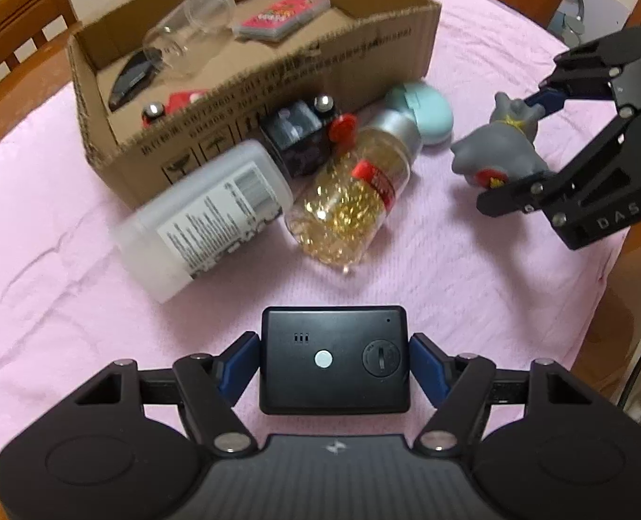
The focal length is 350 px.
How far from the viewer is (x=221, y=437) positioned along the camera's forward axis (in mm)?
62

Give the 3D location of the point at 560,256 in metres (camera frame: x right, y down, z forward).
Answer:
(0.161, -0.002, 0.196)

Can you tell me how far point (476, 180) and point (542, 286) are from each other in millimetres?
80

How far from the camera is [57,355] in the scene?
0.577 feet

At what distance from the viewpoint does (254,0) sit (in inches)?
12.40

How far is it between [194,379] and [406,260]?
0.471 feet

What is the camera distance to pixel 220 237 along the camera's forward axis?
15.2 centimetres

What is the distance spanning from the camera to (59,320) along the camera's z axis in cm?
18.5

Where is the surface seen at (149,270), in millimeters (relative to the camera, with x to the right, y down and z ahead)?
(-75, 5, 140)

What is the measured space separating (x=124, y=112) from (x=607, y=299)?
390 mm

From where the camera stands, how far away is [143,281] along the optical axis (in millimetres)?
140

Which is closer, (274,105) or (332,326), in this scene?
(332,326)

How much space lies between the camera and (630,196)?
9.1 cm

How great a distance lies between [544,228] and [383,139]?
12.9 centimetres

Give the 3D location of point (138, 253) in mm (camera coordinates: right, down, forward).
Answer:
(-79, -3, 138)

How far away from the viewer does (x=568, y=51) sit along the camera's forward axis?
157 mm

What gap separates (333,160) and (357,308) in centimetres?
8.4

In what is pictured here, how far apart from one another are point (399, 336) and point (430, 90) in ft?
0.610

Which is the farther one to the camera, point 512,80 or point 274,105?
point 512,80

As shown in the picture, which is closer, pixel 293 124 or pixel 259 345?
pixel 259 345

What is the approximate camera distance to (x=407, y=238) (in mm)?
204
